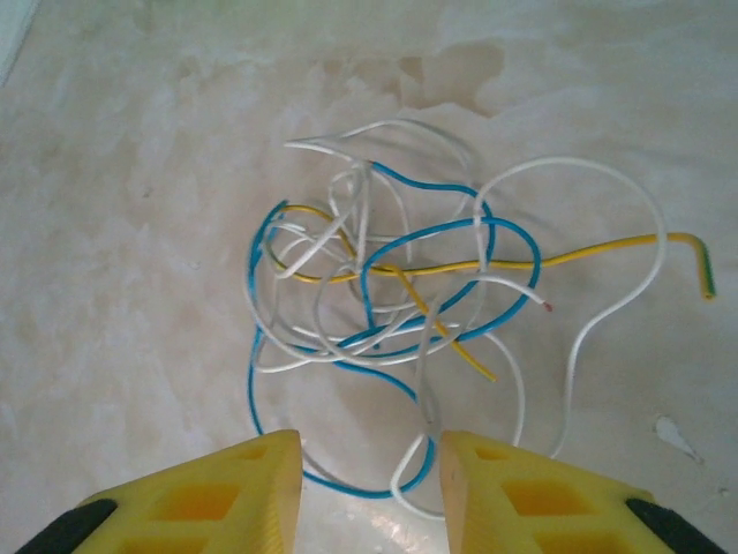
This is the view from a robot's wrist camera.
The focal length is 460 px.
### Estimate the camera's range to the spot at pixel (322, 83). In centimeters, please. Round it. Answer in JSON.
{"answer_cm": 19}

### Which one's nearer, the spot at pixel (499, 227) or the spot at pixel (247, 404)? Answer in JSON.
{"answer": "spot at pixel (499, 227)"}

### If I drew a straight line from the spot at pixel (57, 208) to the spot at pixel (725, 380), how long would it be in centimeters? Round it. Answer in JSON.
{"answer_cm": 32}

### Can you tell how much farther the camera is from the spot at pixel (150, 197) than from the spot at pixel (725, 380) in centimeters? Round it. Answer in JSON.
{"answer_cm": 12}

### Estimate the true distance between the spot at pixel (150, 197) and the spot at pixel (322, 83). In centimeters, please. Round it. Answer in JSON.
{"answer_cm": 10}

